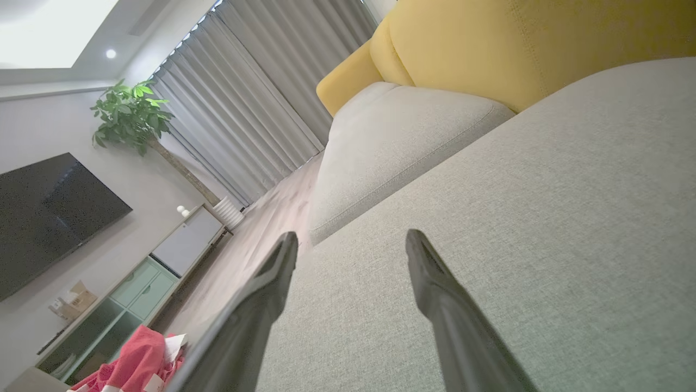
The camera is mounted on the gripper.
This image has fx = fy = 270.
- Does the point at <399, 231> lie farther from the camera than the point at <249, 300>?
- Yes.
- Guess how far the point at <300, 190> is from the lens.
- 2.700 m.
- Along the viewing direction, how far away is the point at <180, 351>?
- 0.458 m.
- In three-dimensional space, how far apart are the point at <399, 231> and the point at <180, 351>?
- 0.437 m.
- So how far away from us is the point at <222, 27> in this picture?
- 3.131 m.
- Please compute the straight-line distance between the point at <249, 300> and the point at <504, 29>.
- 0.614 m.
